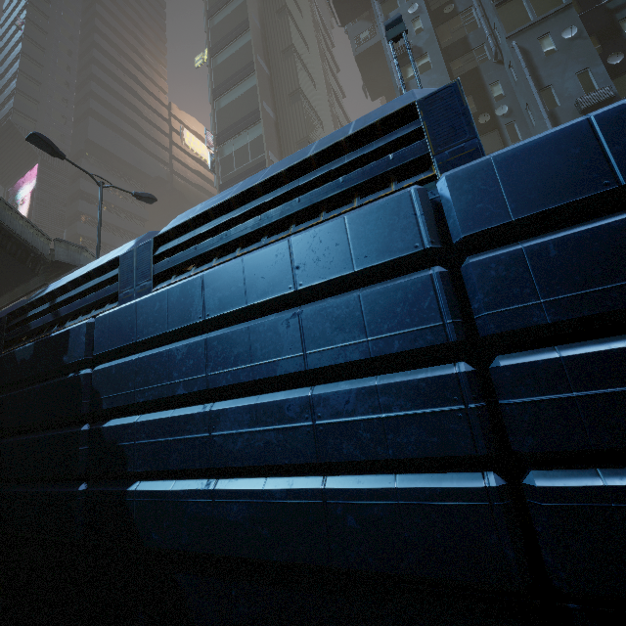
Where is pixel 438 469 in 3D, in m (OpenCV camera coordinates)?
(1.16, 1.45, 2.88)

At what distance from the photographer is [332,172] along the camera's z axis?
4.39 m

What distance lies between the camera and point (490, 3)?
1789 centimetres

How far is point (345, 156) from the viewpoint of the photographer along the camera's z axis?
432cm

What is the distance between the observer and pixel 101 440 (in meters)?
4.96

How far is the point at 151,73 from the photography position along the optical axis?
52281 millimetres

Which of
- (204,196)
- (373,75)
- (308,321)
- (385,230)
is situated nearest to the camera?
(385,230)

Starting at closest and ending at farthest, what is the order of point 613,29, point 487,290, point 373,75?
point 487,290 < point 613,29 < point 373,75

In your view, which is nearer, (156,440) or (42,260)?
(156,440)

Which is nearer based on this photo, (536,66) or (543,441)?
(543,441)

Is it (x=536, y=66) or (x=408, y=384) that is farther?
(x=536, y=66)

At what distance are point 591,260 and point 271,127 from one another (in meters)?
33.1

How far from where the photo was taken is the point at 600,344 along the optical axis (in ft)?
7.84

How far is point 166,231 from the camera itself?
5.82 metres

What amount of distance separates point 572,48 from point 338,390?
22.4m

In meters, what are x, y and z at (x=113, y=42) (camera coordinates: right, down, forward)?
(-29.89, -40.61, 47.00)

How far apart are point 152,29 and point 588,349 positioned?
262 feet

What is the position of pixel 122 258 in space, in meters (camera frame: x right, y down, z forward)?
(-3.85, -1.10, 6.34)

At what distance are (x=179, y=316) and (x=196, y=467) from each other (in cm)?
206

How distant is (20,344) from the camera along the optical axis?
25.8 ft

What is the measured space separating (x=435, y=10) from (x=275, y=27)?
2140 cm

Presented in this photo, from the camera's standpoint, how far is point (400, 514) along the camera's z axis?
9.16 ft

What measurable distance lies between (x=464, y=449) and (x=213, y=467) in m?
2.86
